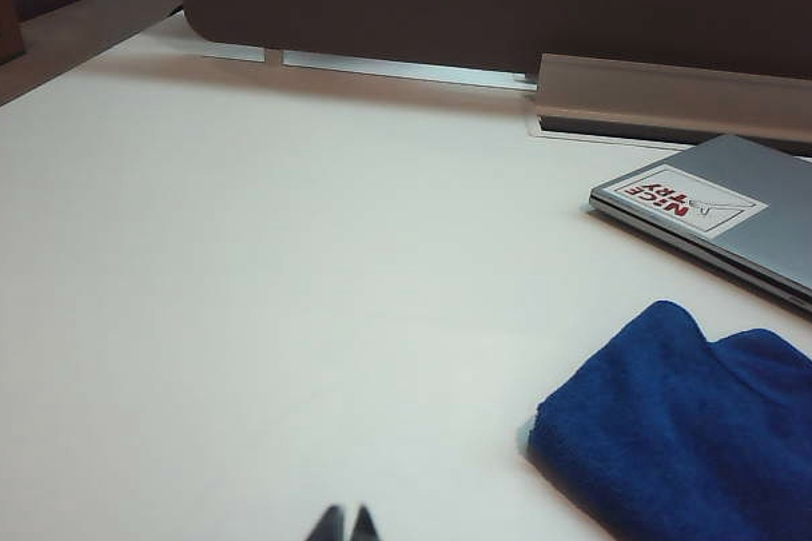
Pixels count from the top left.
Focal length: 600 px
- If someone said the white-red sticker near (689, 202) is farther from the camera than the rag near (711, 440), would they be right or wrong?
(A) wrong (B) right
- (B) right
- Switching sharp focus from the white-red sticker near (689, 202) to the rag near (711, 440), should the focus distance move nearer or farther?
(A) nearer (B) farther
- (A) nearer
- To centre the white-red sticker near (689, 202), which direction would be counterproductive to pan, left or right?
(A) left (B) right
- (A) left
